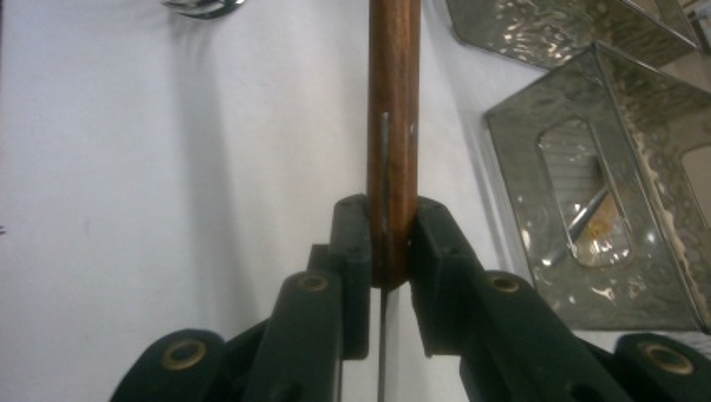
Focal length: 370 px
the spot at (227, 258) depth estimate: 13.6 centimetres.
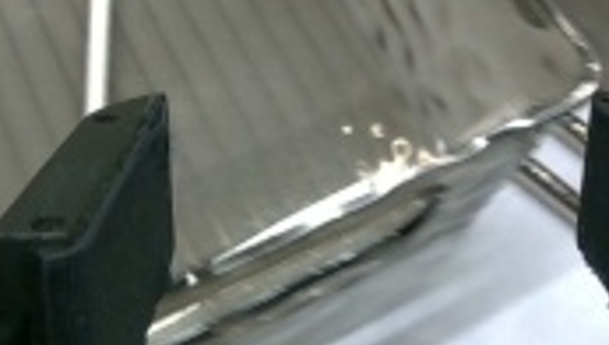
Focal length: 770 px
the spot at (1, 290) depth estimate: 7.1 centimetres.
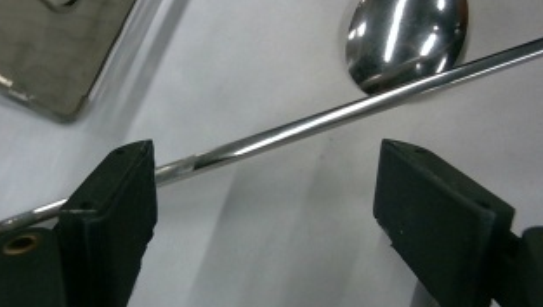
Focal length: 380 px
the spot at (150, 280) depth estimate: 13.0 centimetres.
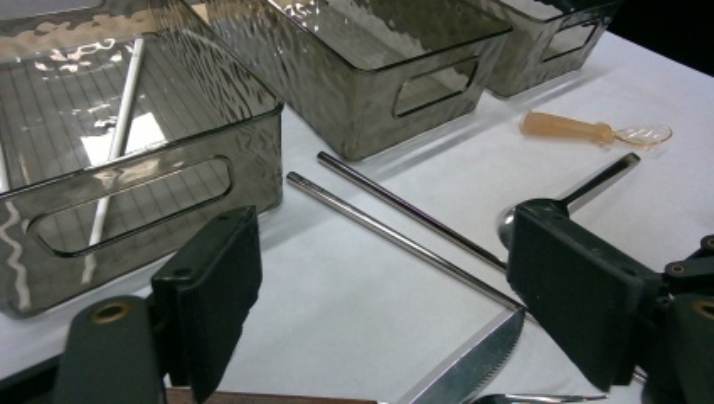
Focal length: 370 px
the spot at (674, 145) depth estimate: 33.6 centimetres.
